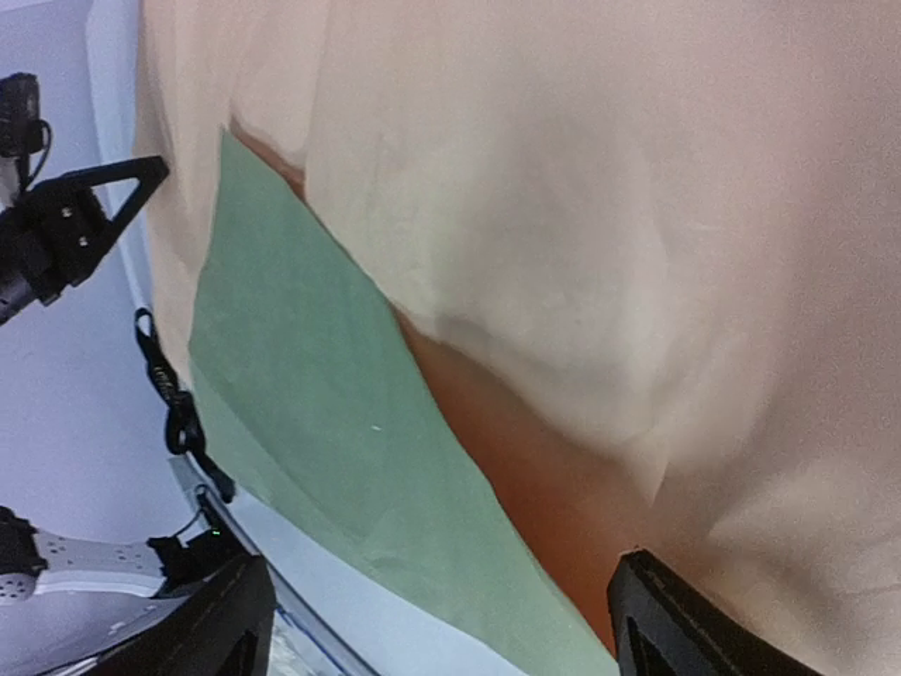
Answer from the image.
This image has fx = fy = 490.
Q: Forward distance along the gripper's axis, fingertips to the green paper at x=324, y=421?
A: ~0.12 metres.
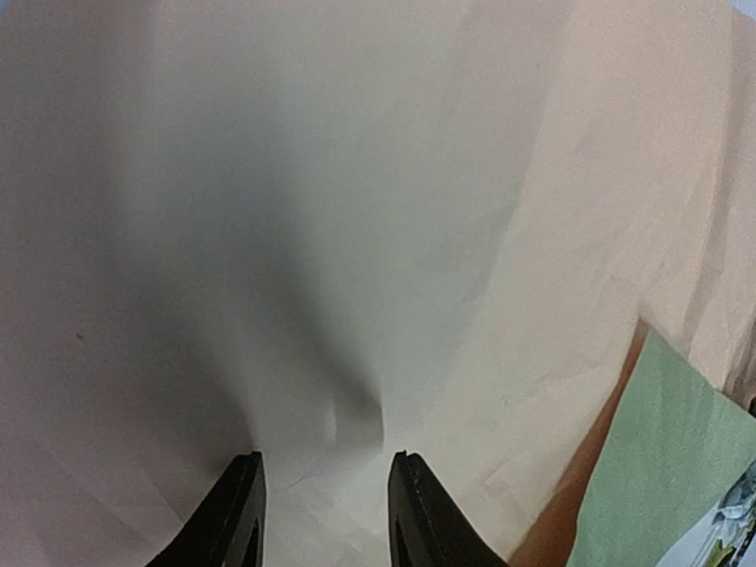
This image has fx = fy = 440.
Q: Forward distance along the gripper's axis, fingertips to the green paper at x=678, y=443?
A: ~0.06 metres.
